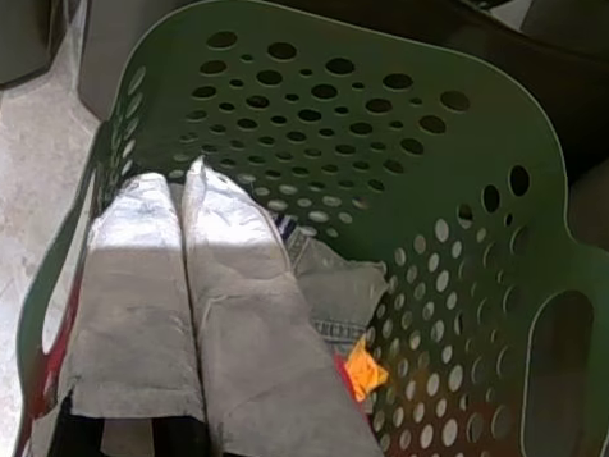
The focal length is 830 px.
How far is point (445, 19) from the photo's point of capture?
21.97 inches

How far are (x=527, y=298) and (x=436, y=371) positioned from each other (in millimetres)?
100

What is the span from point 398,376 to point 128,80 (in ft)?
1.001

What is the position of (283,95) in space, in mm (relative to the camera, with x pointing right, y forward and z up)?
(-17, 584, 93)

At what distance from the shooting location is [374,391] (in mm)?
667

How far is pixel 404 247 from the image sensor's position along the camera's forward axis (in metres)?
0.678

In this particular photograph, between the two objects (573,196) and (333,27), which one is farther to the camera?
(573,196)

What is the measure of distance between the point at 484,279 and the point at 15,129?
43.9 centimetres

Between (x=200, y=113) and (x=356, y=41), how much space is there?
13.4cm

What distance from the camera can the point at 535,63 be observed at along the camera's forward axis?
1.952 ft

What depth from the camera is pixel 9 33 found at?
0.667m

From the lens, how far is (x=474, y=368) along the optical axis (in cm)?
55.5

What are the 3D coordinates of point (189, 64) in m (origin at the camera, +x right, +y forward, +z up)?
(-0.077, 0.542, 0.108)

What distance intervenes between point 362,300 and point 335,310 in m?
0.025

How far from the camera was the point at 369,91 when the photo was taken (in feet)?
1.875

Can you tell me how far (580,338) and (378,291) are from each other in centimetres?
20.5

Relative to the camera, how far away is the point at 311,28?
1.712 ft

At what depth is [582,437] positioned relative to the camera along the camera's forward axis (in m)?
0.429

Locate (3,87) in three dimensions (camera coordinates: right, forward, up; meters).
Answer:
(-0.287, 0.752, 0.136)
